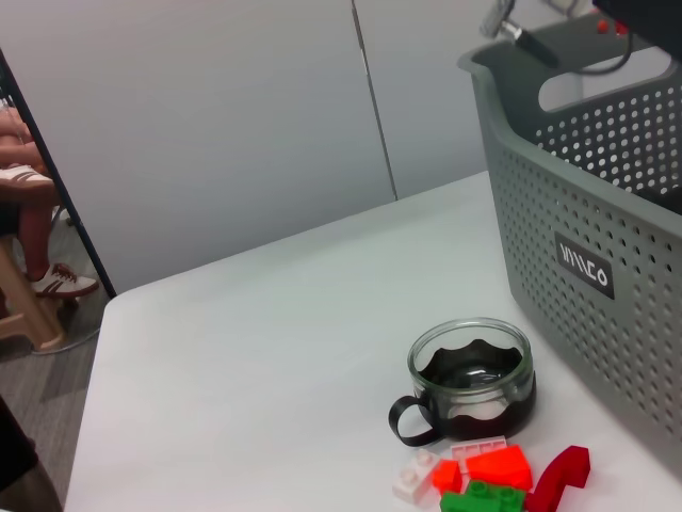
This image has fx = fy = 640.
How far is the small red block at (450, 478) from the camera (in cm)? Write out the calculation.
True size: about 1.6 cm
Opposite edges: (433, 478), (461, 478)
Apparent size = 461 - 433 = 28 px
Depth = focal length * true size / apparent size = 640 * 1.6 / 28 = 36.6 cm
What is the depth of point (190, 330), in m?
0.612
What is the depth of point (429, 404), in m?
0.388
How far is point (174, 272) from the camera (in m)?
0.868
